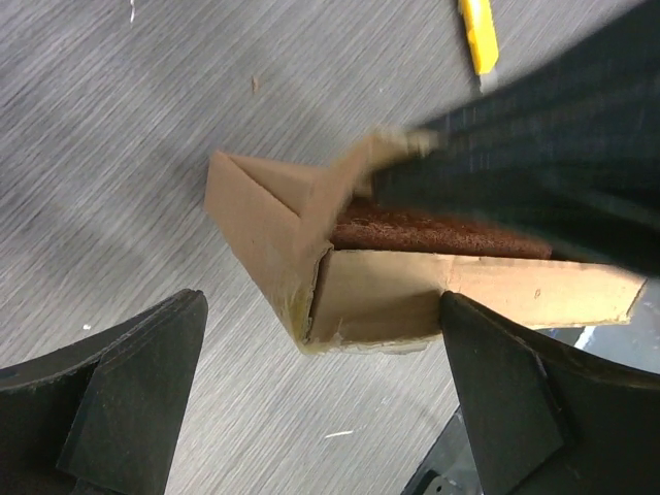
I need to know which of the box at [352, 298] and the yellow utility knife is closer to the gripper fingertips.
box
